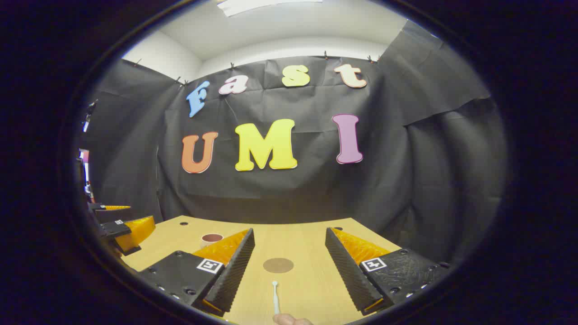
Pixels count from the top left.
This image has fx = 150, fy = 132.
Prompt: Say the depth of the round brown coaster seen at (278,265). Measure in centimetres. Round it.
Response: 37 centimetres.

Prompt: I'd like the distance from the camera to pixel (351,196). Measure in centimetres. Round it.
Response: 75 centimetres.

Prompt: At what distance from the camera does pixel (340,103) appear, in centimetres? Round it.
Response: 80 centimetres.

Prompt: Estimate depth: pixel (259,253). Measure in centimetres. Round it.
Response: 44 centimetres.

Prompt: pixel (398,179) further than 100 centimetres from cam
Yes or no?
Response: No.

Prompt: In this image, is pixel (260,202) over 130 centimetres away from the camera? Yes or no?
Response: No.

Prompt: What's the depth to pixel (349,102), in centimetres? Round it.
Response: 79 centimetres.

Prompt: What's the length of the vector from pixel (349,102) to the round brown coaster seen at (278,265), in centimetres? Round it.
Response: 102 centimetres.

